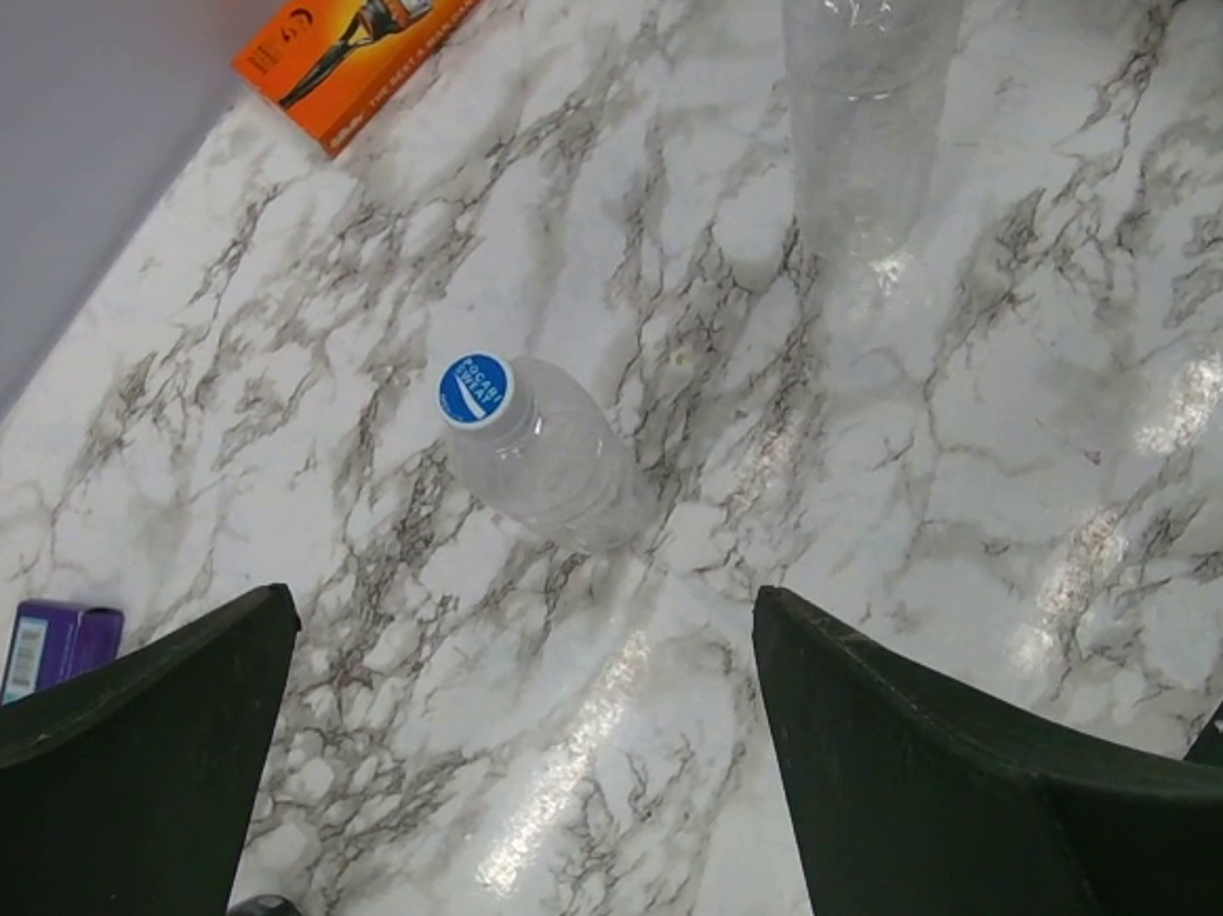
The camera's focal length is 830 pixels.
Is the blue cap at (476, 384) too big across to fit between gripper fingers set to 0.05 meters? No
Pretend the robot grabs the purple box at (59, 639) and brings it to the blue cap at (476, 384). Does the gripper carry it left or right in the frame? right
The blue cap at (476, 384) is fixed in place. Closer to the camera or farther from it: which way does the purple box at (59, 639) have to go to reach it? closer
In the image, is the blue cap at (476, 384) up or down from the purple box at (59, 639)? up
